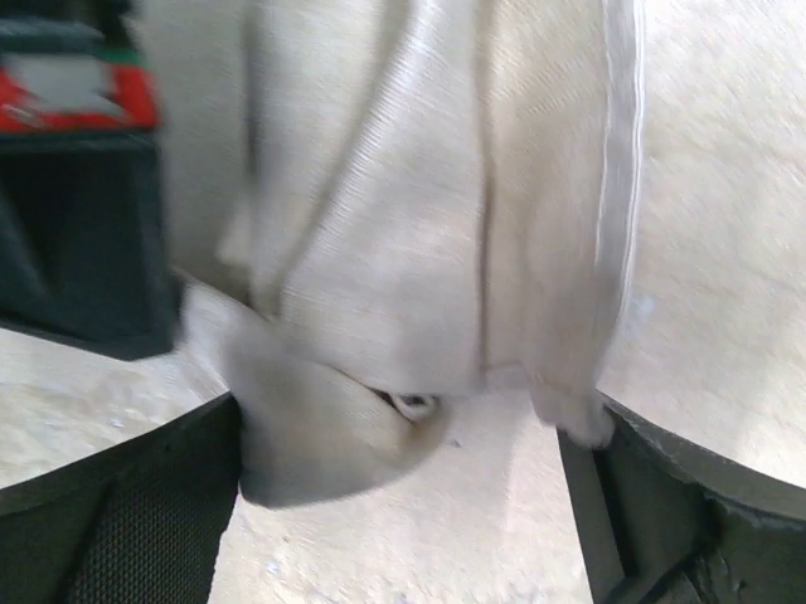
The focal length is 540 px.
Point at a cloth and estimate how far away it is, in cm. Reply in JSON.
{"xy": [427, 244], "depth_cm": 15.2}
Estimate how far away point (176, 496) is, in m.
0.103
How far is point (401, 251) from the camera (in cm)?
15.2
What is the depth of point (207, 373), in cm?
16.2
